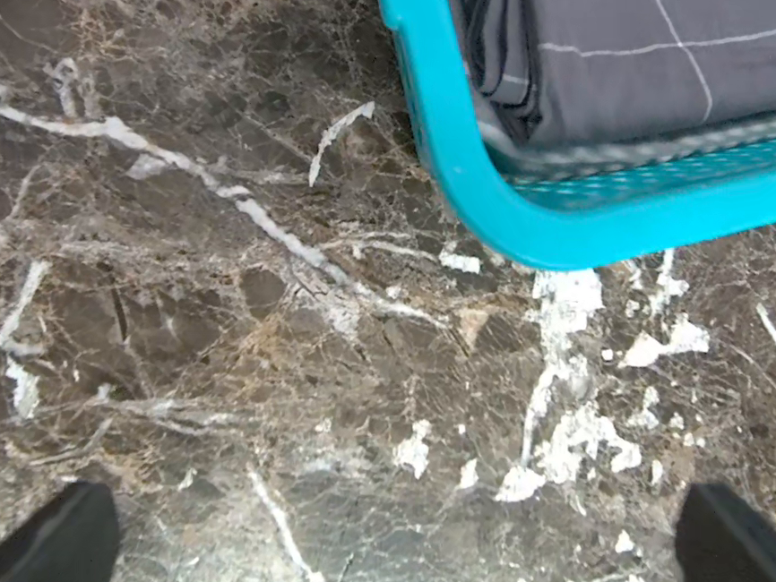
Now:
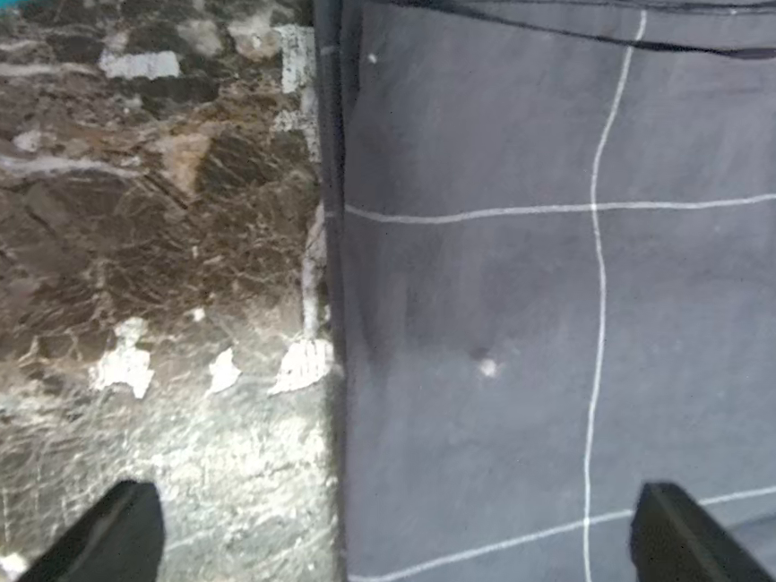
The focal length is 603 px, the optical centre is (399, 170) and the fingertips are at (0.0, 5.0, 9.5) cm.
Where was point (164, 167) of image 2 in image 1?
[460, 326]
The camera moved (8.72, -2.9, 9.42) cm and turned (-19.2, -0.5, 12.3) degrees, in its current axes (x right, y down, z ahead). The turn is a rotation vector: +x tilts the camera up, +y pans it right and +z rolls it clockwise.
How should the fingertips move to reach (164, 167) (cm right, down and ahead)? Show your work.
Same point in image 1: (460, 326)
Lens distortion: small
Without the rotation = (460, 326) rotated by (19.2, 0.5, -12.3) degrees = (473, 105)
Disparity in x = 473 - 164 = 309 px
Pixels from centre = 473 - 399 = 74 px
Depth = (focal length * move right - pixels from centre * move ahead) / disparity = (603 * 8.72 - 74 * 9.42) / 309 = (5258.16 - 697.08) / 309 = 4561.08 / 309 = 14.8 cm
Right of the camera = (x - centre x) * depth / focal length = (164 - 399) * 14.8 / 603 = -5.8 cm
Down from the camera = (y - centre y) * depth / focal length = (167 - 170) * 14.8 / 603 = -0.1 cm
Offset = (right, down, depth) - fingertips = (-5.8, -0.1, 14.8) - (0.0, 5.0, 9.5) = (-5.8, -5.1, 5.3) cm
Is that point where the fingertips would close? no
